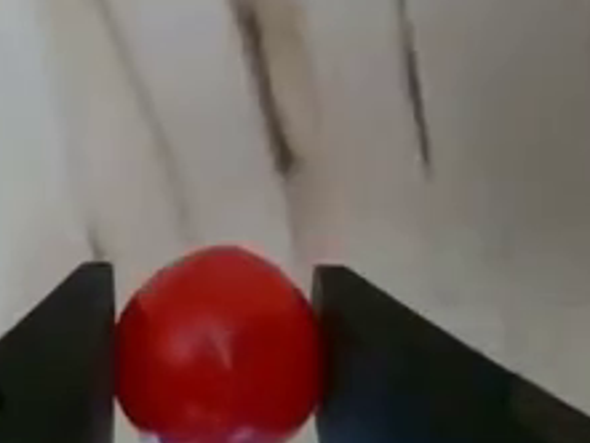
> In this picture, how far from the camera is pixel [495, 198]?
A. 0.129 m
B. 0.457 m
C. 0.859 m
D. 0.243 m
A
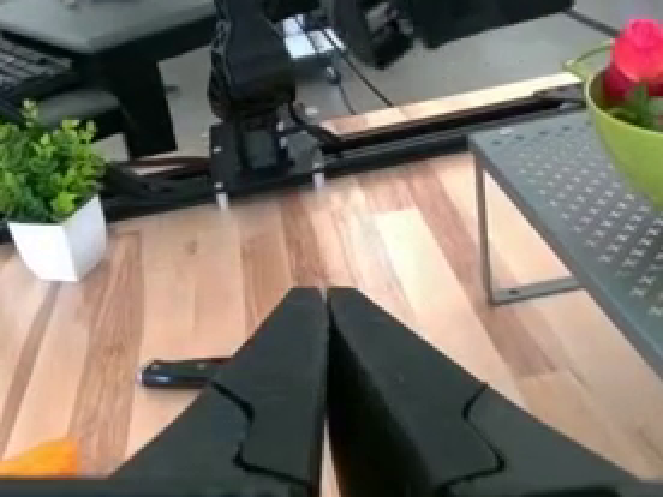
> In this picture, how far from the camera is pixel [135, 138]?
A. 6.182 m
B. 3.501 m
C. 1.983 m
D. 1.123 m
D
